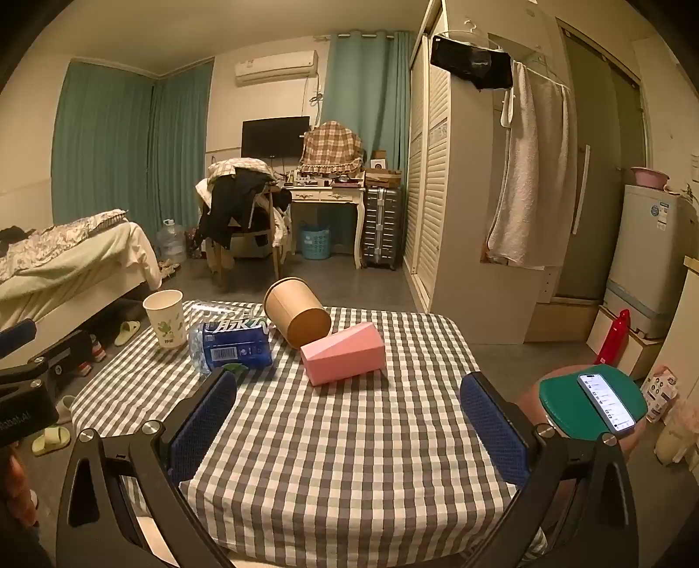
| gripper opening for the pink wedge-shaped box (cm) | 5.7 |
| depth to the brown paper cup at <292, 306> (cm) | 37.7 |
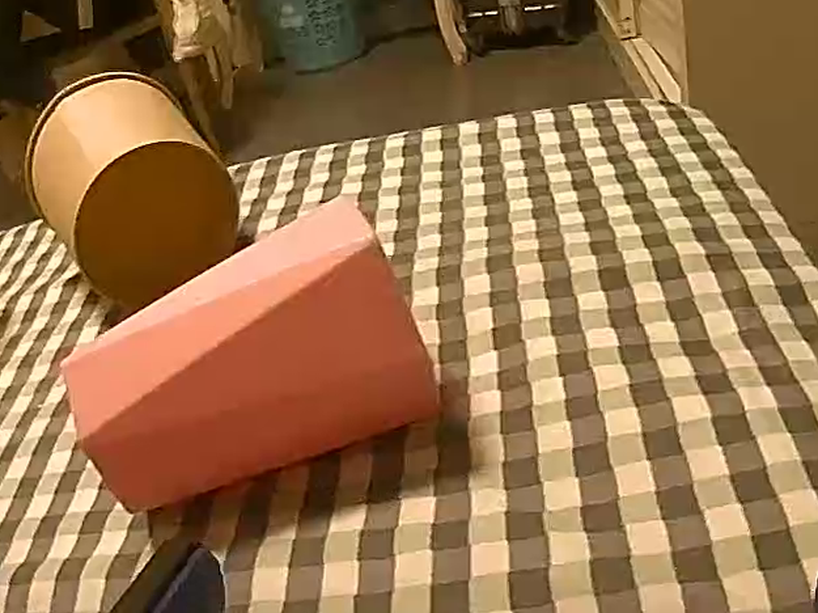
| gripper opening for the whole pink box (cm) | 5.6 |
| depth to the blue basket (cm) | 225.3 |
